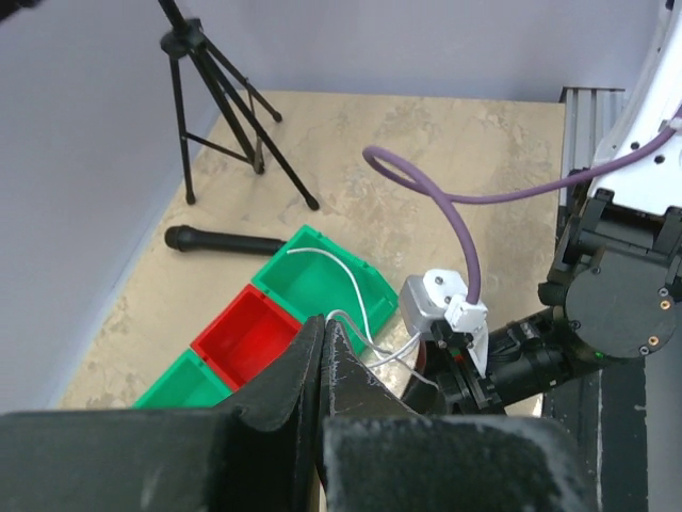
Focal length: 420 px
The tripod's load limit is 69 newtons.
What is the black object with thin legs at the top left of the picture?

It is a tripod stand.

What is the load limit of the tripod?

69 newtons

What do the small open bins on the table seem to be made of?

Plastic

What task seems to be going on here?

Two robot arms seem to be handling a white cable near the bins.

Distance between point column 50, row 404 and the green bin at column 304, row 291 please
Tell me briefly.

Around 44.5 centimetres.

